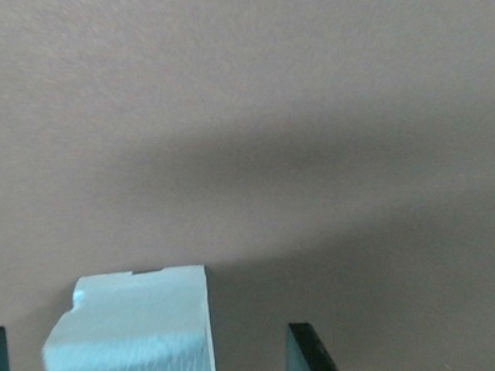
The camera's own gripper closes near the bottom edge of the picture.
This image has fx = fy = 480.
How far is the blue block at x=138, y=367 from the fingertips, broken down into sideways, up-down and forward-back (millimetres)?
left 3 mm, down 1 mm, back 7 mm
